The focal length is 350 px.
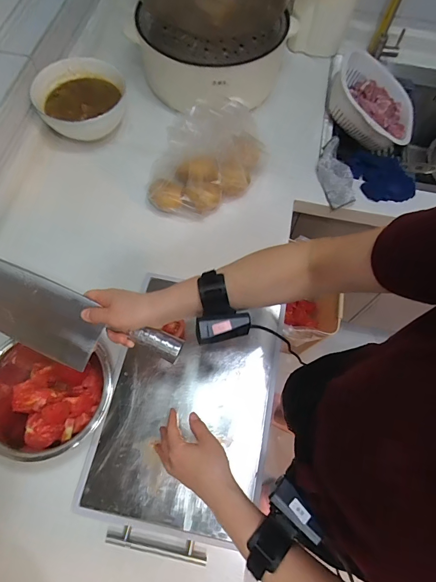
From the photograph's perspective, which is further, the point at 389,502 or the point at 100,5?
the point at 100,5

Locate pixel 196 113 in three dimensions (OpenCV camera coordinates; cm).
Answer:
(-3.6, -30.1, 59.9)

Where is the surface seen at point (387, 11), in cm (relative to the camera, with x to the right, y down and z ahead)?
(37.4, -61.5, 78.7)

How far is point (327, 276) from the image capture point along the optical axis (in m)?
0.405

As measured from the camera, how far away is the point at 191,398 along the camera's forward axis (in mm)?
578

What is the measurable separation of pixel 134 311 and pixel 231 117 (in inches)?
14.55

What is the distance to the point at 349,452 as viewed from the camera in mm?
419

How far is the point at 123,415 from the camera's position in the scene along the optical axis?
0.556 metres

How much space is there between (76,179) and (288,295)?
23.69 inches

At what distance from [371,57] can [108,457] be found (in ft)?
3.305

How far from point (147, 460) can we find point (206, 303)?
0.277 metres

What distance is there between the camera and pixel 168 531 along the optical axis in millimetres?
494

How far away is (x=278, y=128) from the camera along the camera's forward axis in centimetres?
107.5

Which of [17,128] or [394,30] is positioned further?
[394,30]

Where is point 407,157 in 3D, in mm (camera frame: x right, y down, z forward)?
(525, -367, 975)

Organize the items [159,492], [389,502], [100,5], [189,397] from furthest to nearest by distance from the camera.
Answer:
[100,5] > [189,397] > [159,492] > [389,502]

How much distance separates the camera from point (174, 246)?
0.862 metres

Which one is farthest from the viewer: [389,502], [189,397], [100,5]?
[100,5]

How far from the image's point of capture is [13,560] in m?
0.490

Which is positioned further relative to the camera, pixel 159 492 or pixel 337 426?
pixel 159 492

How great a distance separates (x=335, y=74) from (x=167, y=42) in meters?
0.444

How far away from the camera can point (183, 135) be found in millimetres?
609

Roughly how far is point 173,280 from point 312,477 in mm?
397
